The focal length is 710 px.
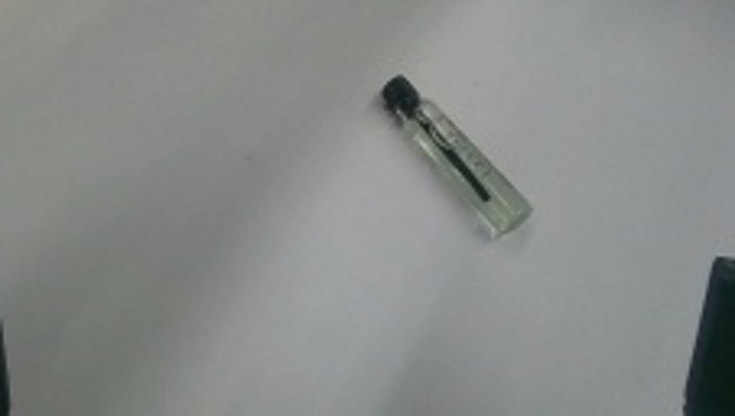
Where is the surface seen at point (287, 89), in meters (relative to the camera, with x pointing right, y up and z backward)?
(-0.023, 0.034, -0.200)

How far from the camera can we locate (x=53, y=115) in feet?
0.592

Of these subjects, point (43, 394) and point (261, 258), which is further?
point (261, 258)

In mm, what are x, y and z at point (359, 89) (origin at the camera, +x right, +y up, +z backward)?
(-3, 34, -205)

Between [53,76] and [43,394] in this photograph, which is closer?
[43,394]

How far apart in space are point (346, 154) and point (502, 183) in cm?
4.1

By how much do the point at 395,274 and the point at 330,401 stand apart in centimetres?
3.6

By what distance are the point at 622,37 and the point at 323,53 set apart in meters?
0.099

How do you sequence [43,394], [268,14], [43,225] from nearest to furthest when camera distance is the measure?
[43,394] < [43,225] < [268,14]

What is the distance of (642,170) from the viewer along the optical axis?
0.207 m

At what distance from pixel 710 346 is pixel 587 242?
0.324 ft

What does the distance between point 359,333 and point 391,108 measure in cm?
7.0

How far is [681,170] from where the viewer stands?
8.25 inches

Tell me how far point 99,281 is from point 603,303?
0.121 m

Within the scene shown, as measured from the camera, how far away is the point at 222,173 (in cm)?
18.0

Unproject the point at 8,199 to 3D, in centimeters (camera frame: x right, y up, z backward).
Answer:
(-8.8, 0.2, -16.3)

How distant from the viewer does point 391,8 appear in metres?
0.228

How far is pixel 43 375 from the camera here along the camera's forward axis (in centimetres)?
14.1

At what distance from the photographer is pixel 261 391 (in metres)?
0.149

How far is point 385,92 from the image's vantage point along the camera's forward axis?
200 mm

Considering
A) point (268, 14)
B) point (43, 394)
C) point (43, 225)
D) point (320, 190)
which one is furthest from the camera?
point (268, 14)

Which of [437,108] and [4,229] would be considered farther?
[437,108]

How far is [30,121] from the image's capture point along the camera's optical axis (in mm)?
178
